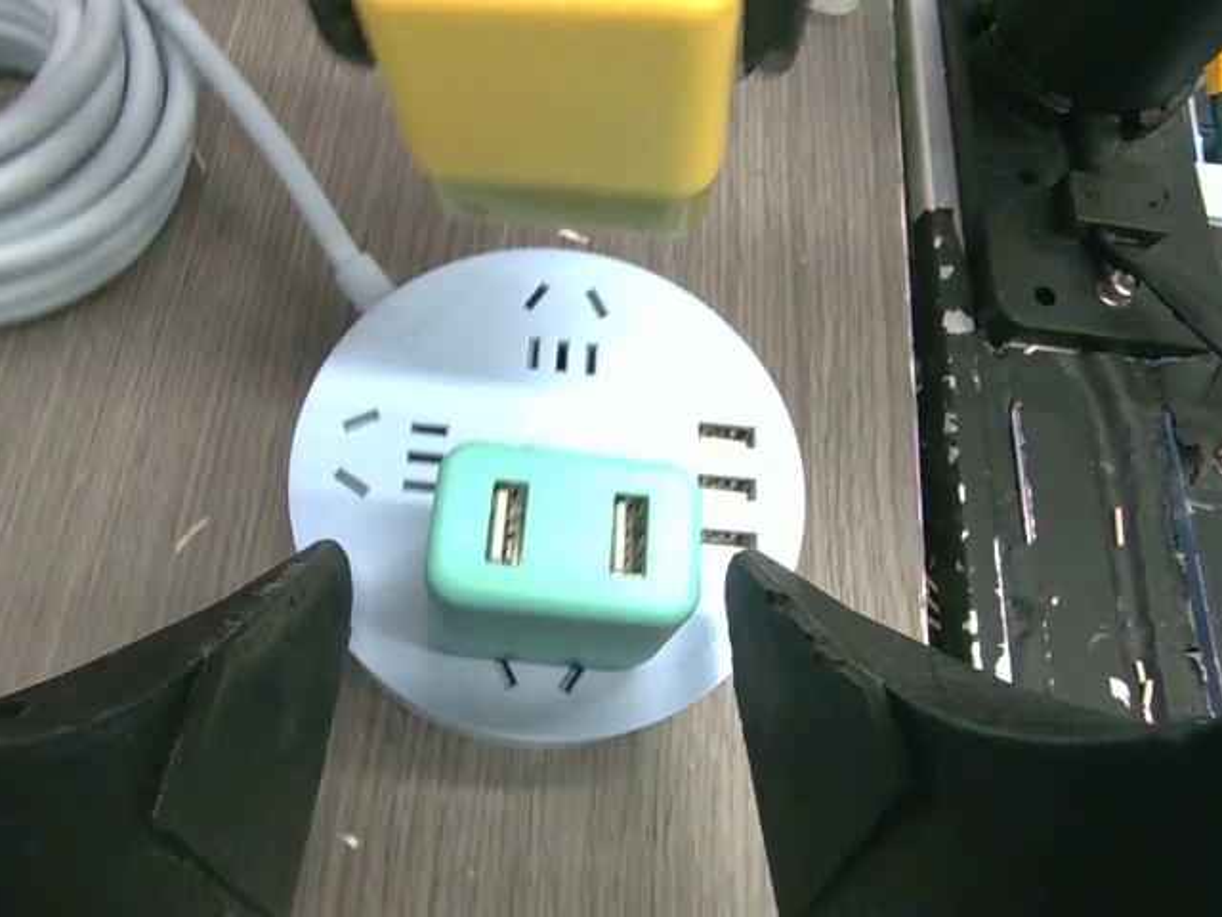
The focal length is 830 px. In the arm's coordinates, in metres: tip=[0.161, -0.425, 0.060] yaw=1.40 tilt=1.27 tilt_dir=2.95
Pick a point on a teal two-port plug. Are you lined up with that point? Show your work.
Teal two-port plug: at (564, 545)
Where the gripper would land if lowered vertically: (536, 562)
Gap right in the image ≈ 0.002 m
Gap up in the image ≈ -0.007 m (measured parallel to the ground, though from here the point appears above the landing spot)
Image right, in the arm's axes = (cos(yaw), sin(yaw)) = (cos(1.40), sin(1.40)) = (0.170, 0.985)
Image up, in the arm's axes = (-sin(yaw), cos(yaw)) = (-0.985, 0.170)
Move = gap right · image right + gap up · image up = 0.002 · (0.170, 0.985) + (-0.007) · (-0.985, 0.170) = (0.007, 0.001) m
Target = tip + move = (0.161, -0.425) + (0.007, 0.001) = (0.168, -0.424) m
Length of the move = √(0.007² + 0.001²) = 0.007 m
Lined up (within 0.02 m)? 0.007 < 0.02, so yes
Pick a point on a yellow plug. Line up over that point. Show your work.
Yellow plug: at (558, 96)
Where the gripper would land if lowered vertically: (536, 562)
Gap right in the image ≈ -0.002 m
Gap up in the image ≈ 0.030 m
Image right, in the arm's axes = (cos(yaw), sin(yaw)) = (cos(1.40), sin(1.40)) = (0.170, 0.985)
Image up, in the arm's axes = (-sin(yaw), cos(yaw)) = (-0.985, 0.170)
Move = gap right · image right + gap up · image up = -0.002 · (0.170, 0.985) + 0.030 · (-0.985, 0.170) = (-0.030, 0.003) m
Target = tip + move = (0.161, -0.425) + (-0.030, 0.003) = (0.131, -0.422) m
Length of the move = √((-0.030)² + 0.003²) = 0.030 m
Lined up before moving (within 0.02 m)? 0.030 ≥ 0.02, so no
